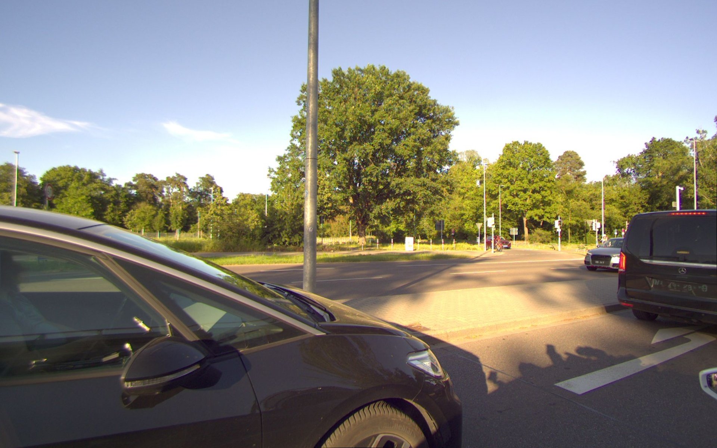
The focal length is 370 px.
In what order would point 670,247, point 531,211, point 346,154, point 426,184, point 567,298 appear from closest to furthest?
point 670,247
point 567,298
point 346,154
point 426,184
point 531,211

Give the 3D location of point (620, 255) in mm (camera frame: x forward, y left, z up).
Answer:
(6073, -4285, -456)

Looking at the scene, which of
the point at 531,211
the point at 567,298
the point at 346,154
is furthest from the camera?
the point at 531,211

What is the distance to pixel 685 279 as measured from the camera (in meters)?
5.35

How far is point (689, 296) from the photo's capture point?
17.2 feet

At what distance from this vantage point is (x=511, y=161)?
79.7 meters

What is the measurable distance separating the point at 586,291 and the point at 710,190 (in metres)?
60.8

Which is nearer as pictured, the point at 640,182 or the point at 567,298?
the point at 567,298

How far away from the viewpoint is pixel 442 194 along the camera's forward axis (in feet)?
141

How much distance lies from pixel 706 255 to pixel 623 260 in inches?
42.7

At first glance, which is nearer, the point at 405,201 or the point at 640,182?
the point at 405,201

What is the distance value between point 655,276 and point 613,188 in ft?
288

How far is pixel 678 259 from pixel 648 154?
9212cm

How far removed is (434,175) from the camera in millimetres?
38406

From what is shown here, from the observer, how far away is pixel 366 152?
38149 mm

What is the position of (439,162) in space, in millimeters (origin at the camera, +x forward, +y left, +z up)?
(39611, -8416, 6685)

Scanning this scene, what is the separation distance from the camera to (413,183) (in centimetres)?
3814

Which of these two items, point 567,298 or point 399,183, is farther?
point 399,183

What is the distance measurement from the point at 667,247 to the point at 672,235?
0.24 m

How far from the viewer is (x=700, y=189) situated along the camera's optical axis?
52181 millimetres

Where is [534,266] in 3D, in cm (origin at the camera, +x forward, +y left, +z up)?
(1529, -719, -160)

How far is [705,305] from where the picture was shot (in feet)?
16.8

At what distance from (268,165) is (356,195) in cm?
1105
